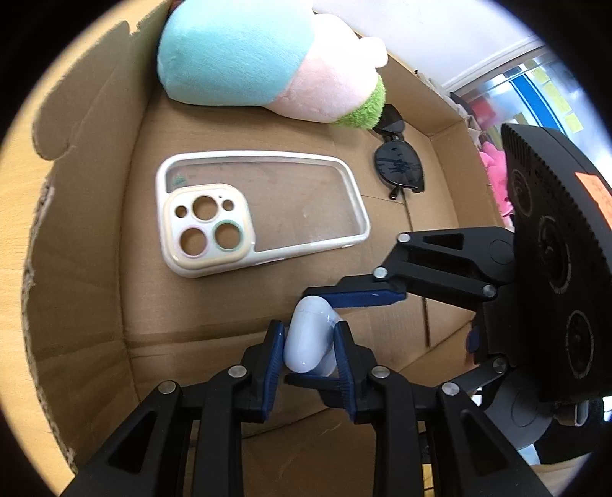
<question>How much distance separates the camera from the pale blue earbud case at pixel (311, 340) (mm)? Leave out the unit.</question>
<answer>110</answer>
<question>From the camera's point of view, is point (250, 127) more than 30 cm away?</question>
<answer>No.</answer>
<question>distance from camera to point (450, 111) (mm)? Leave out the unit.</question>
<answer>271</answer>
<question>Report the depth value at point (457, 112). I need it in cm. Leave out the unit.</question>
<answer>26.9</answer>
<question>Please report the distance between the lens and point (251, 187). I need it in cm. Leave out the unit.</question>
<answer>14.1</answer>
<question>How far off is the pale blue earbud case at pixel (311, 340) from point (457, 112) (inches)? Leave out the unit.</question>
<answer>16.2</answer>
